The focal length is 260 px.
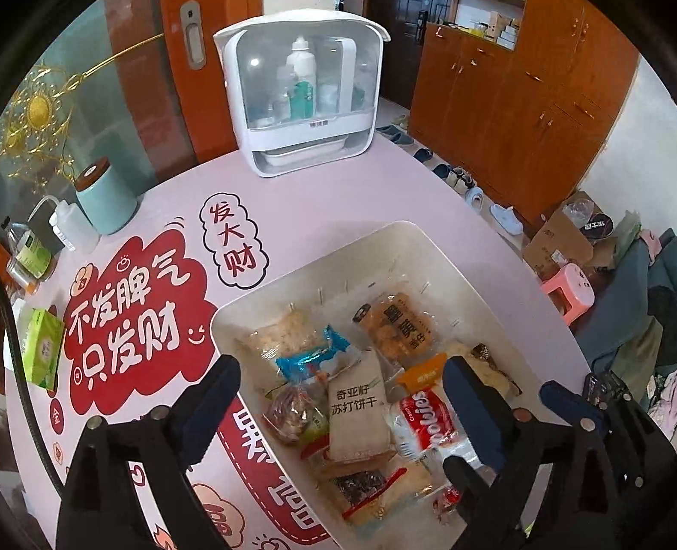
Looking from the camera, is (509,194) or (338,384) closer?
(338,384)

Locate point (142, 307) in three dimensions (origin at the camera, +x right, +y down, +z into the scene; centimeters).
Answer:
(-28.9, 4.5, 30.8)

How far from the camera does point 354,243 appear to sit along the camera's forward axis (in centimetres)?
27.1

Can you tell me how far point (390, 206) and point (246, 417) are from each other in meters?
0.38

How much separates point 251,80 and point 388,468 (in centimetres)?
50.2

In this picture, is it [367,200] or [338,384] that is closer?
[338,384]

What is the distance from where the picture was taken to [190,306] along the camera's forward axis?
1.036 feet

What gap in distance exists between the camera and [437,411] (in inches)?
7.28

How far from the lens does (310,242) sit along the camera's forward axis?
1.245 feet

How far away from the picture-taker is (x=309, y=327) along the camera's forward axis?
0.28m

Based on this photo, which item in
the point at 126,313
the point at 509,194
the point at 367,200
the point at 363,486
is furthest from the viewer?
the point at 509,194

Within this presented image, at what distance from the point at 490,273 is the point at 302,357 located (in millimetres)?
310

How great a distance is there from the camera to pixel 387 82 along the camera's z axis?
233.1 cm

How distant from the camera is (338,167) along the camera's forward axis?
0.48 meters

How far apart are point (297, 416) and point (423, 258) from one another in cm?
21.7

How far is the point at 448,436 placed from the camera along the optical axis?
17.4 centimetres

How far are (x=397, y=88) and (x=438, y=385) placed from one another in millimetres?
3003

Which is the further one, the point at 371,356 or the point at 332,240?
the point at 332,240

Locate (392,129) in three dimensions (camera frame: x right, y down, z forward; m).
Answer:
(0.450, -1.223, 1.932)

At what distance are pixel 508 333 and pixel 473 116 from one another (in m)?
1.70

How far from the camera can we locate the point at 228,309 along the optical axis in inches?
9.00

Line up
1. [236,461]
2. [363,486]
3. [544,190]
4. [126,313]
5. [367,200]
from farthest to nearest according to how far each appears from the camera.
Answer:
[544,190] > [367,200] > [126,313] > [236,461] > [363,486]

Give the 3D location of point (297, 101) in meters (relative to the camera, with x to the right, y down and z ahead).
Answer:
(-0.069, -0.294, 0.372)
